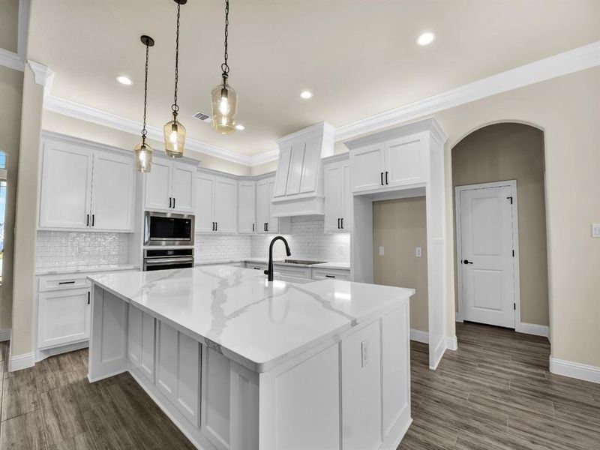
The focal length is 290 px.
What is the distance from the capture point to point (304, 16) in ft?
7.63

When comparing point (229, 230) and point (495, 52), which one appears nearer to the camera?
point (495, 52)

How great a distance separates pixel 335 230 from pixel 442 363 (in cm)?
207

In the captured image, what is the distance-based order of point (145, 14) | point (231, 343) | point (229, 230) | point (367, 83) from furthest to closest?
1. point (229, 230)
2. point (367, 83)
3. point (145, 14)
4. point (231, 343)

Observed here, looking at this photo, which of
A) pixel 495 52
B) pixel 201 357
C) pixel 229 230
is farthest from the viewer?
pixel 229 230

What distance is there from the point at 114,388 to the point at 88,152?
283 cm

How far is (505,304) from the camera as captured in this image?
4.20m

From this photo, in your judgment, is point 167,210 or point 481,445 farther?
point 167,210

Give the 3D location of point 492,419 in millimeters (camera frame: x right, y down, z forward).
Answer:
(1402, 1419, 2098)

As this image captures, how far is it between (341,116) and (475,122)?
1.72 m

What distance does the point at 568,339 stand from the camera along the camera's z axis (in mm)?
2748

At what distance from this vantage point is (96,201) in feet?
12.2

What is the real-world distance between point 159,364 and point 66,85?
3.41 meters

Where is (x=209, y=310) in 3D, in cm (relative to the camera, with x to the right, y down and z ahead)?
(-44, 41, 140)

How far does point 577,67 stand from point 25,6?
4.96 meters

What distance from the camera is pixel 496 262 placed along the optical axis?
169 inches

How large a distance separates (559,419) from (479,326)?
2.40m

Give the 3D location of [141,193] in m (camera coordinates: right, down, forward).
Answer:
(-2.22, -0.45, 4.02)

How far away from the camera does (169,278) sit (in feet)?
7.91

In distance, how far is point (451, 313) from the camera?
3480 mm

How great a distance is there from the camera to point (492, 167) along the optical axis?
169 inches

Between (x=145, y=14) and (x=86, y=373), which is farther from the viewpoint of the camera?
(x=86, y=373)

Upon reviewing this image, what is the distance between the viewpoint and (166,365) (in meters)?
2.03
